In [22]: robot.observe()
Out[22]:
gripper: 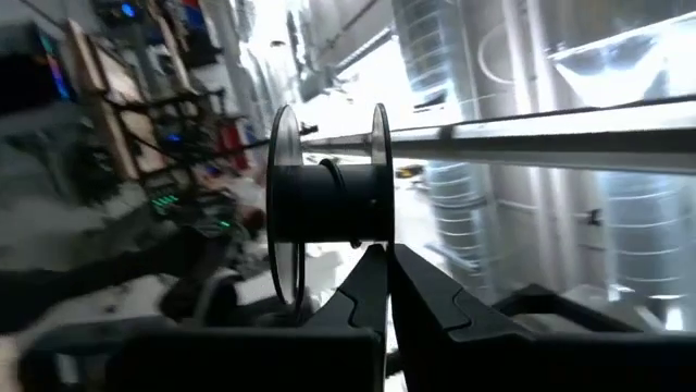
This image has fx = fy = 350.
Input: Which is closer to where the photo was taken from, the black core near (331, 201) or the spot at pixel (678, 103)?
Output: The black core near (331, 201)
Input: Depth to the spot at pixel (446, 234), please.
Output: 2.95 metres
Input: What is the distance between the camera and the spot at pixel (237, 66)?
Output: 5.14 metres
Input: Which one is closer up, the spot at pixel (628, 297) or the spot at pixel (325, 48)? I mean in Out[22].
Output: The spot at pixel (628, 297)
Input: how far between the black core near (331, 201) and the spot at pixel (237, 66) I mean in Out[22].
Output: 5.62 metres
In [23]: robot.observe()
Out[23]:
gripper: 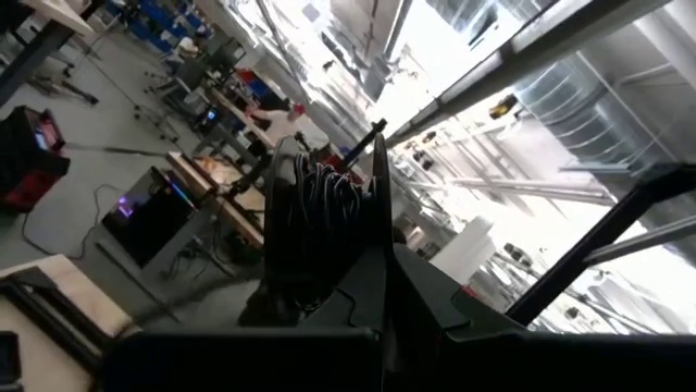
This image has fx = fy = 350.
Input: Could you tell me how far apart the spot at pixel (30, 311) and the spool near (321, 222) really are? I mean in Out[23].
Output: 0.83 metres
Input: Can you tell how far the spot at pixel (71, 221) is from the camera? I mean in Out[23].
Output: 2.14 metres
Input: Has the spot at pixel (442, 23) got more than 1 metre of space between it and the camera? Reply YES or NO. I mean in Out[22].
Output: YES
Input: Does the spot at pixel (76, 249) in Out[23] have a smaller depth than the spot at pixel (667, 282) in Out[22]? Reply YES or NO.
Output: NO
